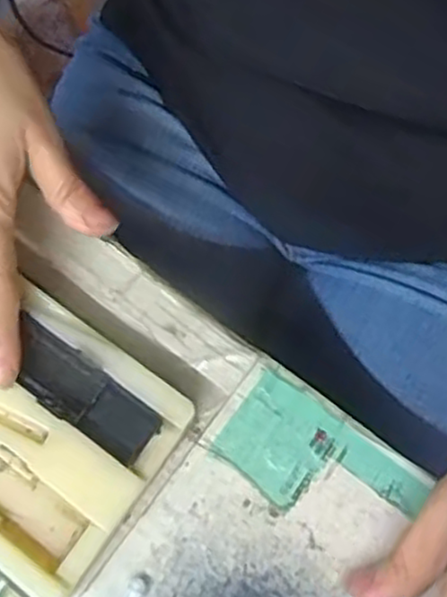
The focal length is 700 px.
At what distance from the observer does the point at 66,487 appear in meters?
0.274

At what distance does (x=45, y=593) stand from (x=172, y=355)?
102 mm

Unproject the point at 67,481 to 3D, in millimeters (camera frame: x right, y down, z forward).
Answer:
(-59, 69, 275)

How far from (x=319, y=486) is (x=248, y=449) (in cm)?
3.2

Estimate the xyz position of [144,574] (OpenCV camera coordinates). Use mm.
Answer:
(-31, 107, 286)

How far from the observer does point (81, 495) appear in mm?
273

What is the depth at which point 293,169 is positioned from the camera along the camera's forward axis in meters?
0.351

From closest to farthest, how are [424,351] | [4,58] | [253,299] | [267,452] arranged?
1. [4,58]
2. [267,452]
3. [424,351]
4. [253,299]

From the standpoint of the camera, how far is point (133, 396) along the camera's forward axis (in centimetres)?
28.7

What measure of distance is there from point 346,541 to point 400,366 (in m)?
0.098

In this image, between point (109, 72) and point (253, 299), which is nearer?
point (109, 72)

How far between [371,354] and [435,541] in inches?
4.91

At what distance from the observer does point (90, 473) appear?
0.275 m

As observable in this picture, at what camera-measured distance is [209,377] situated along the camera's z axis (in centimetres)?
30.7

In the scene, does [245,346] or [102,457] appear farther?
[245,346]

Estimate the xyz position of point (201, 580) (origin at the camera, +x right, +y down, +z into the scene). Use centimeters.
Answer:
(-0.9, 10.9, 28.5)

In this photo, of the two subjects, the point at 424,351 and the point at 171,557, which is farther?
the point at 424,351

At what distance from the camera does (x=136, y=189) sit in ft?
1.244

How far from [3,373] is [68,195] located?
2.97 inches

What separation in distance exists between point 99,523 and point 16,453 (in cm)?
4.2

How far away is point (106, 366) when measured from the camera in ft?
0.952

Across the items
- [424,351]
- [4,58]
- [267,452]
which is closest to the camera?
[4,58]

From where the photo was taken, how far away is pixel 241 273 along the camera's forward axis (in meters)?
0.448
